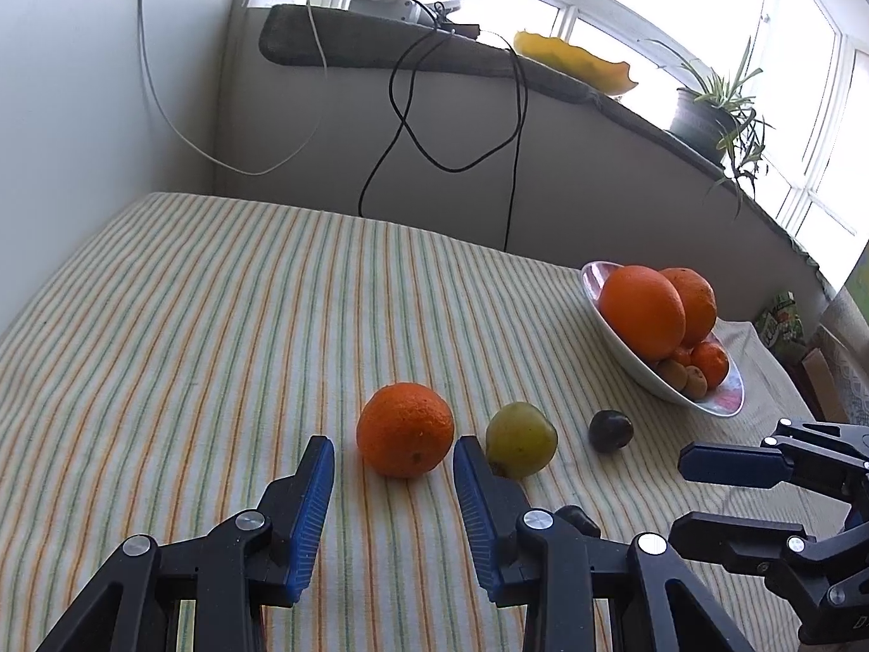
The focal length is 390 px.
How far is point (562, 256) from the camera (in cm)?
56.9
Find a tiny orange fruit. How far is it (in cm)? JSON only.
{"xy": [695, 289], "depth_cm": 24.7}
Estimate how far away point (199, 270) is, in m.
0.224
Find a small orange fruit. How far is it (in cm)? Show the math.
Position in the image: (406, 424)
Opposite edges: (374, 469), (435, 393)
Span in pixels = sqrt((435 - 374)^2 + (469 - 393)^2) = 97 px
Actual span ≈ 3.9 cm
Depth = focal length * actual span / span in pixels = 390 * 3.9 / 97 = 15.7 cm
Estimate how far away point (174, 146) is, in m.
0.325
